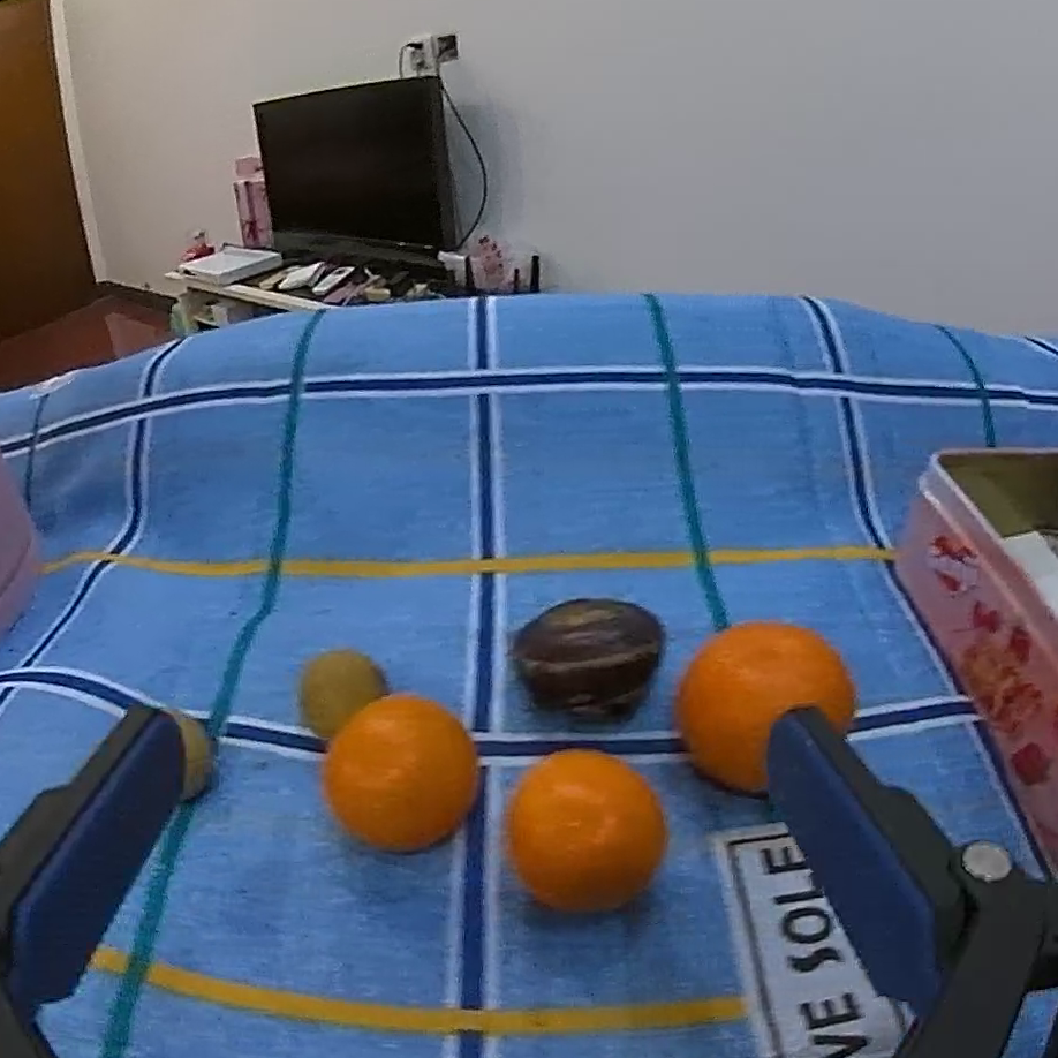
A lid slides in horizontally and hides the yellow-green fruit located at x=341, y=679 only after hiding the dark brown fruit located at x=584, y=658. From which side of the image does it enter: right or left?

Right.

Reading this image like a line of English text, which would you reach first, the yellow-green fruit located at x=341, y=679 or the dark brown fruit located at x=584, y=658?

The yellow-green fruit.

